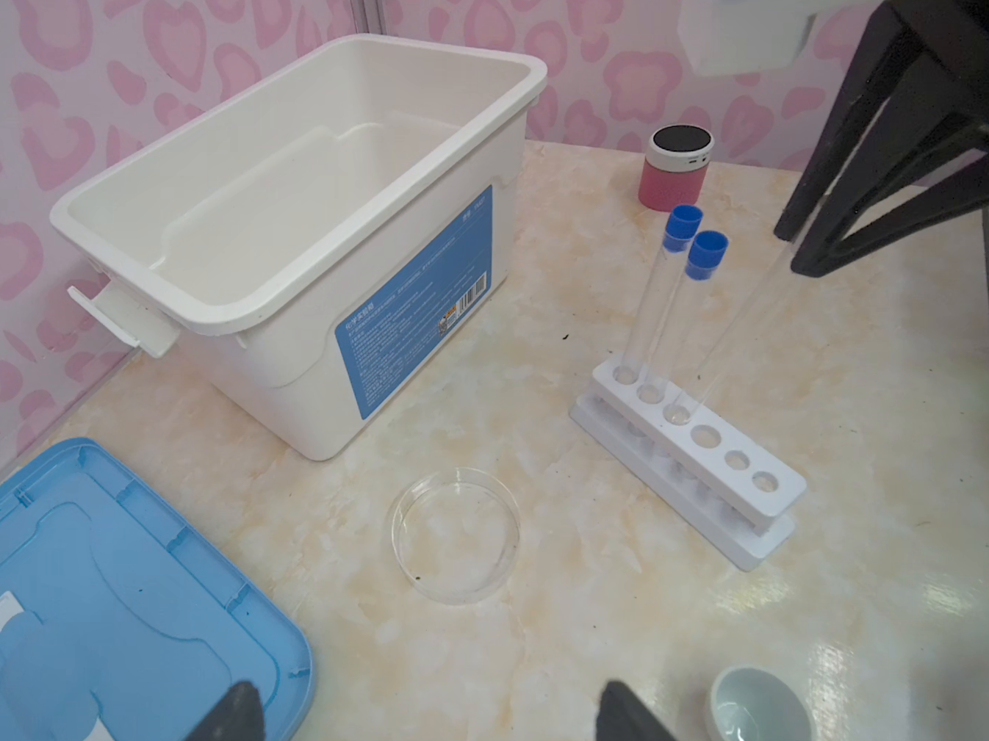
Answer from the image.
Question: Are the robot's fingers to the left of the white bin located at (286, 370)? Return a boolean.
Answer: False

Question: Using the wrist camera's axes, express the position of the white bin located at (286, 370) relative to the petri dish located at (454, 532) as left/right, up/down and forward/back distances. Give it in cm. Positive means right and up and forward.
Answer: [-10.8, 10.5, -4.6]

